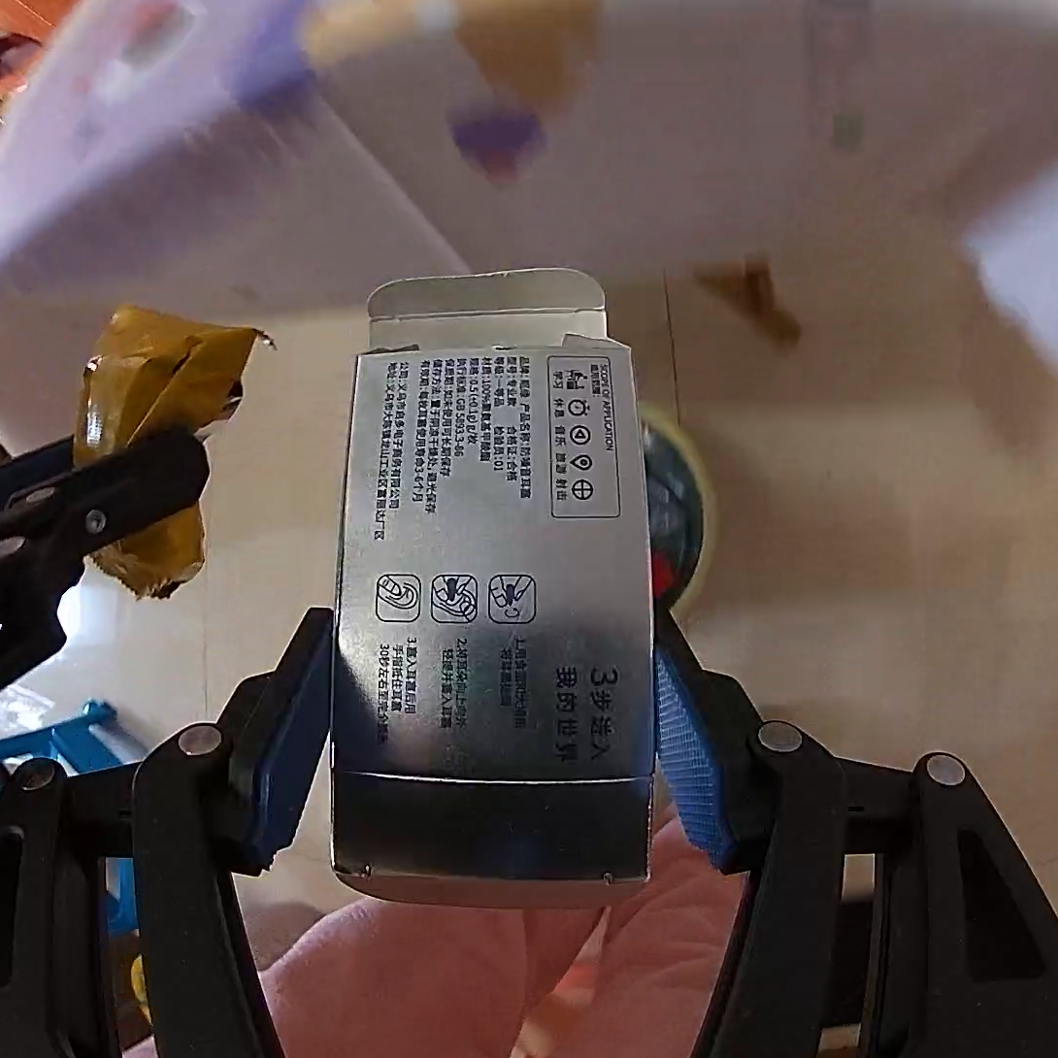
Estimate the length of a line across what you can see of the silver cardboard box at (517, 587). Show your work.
Physical span ≈ 6.3 cm
Edge pixels: (339, 587), (649, 587)
Span in the image = 649 − 339 = 310 px
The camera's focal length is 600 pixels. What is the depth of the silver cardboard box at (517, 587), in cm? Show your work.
Depth = focal length × physical span / span in the image = 600 × 6.3 / 310 = 12.2 cm
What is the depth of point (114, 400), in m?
0.153
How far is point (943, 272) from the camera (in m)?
0.579
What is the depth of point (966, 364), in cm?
56.5
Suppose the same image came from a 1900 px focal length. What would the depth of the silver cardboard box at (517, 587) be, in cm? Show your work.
Depth = focal length × physical span / span in the image = 1900 × 6.3 / 310 = 38.6 cm
